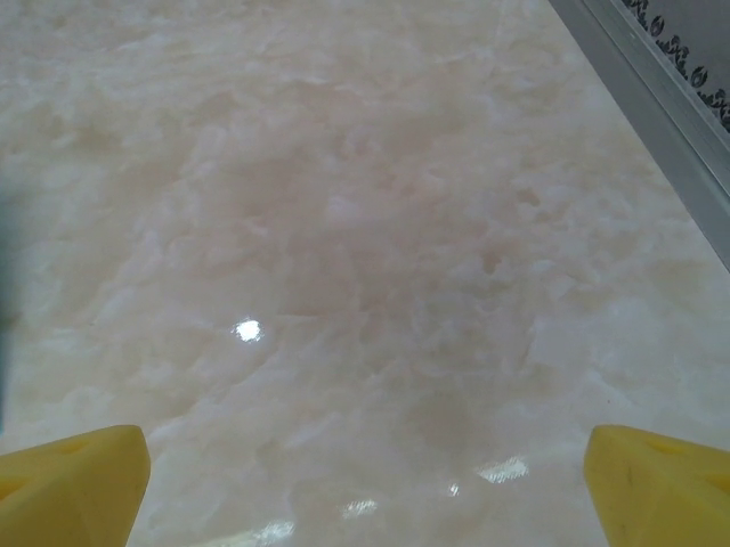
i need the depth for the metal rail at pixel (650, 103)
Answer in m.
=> The camera is 0.290 meters from the metal rail at pixel (650, 103).
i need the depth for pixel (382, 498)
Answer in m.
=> The camera is 0.201 meters from pixel (382, 498).
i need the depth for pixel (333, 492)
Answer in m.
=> The camera is 0.203 meters from pixel (333, 492).
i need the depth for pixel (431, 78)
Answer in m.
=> The camera is 0.306 meters from pixel (431, 78).
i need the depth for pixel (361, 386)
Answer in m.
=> The camera is 0.222 meters from pixel (361, 386).
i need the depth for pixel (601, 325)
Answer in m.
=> The camera is 0.229 meters from pixel (601, 325).
